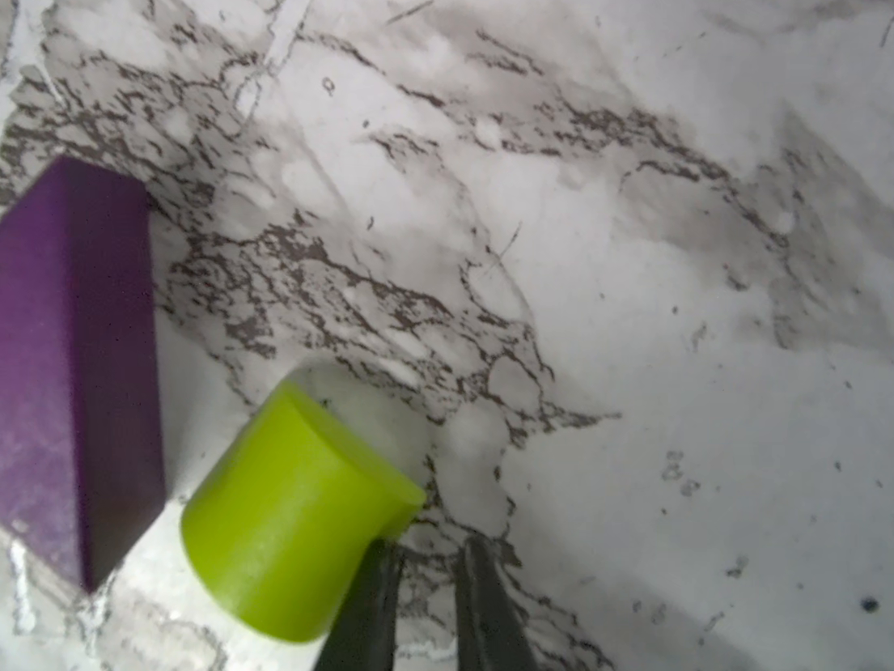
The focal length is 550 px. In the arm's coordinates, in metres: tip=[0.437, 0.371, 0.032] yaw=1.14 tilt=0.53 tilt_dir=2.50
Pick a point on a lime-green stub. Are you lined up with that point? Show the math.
Lime-green stub: at (294, 520)
Where the gripper would land: (428, 549)
Offset right in the picture ~ -0.024 m
Offset up in the picture ~ 0.012 m
Picture right, in the arm's axes = (cos(yaw), sin(yaw)) = (cos(1.14), sin(1.14)) = (0.418, 0.909)
Picture up, in the arm's axes = (-sin(yaw), cos(yaw)) = (-0.909, 0.418)
Move = offset right * picture right + offset up * picture up = -0.024 * (0.418, 0.909) + 0.012 * (-0.909, 0.418) = (-0.021, -0.017) m
Goal = tip + move = (0.437, 0.371) + (-0.021, -0.017) = (0.416, 0.354) m
Distance to move = sqrt((-0.021)**2 + (-0.017)**2) = 0.027 m
Lined up (within 0.02 m)? 0.027 >= 0.02, so no
